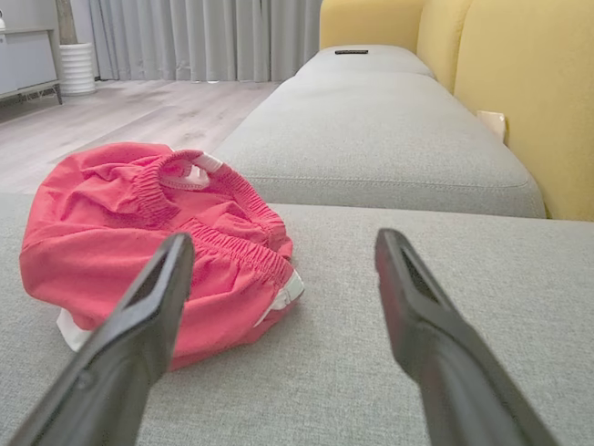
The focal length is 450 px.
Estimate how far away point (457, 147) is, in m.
0.756
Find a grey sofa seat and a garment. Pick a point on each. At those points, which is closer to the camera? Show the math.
Grey sofa seat: at (355, 140), depth ≈ 77.3 cm
Garment: at (120, 197), depth ≈ 30.3 cm
Comparison: 30.3 < 77.3
Closer to the camera: garment
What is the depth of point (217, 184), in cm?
34.1
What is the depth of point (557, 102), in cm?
70.5
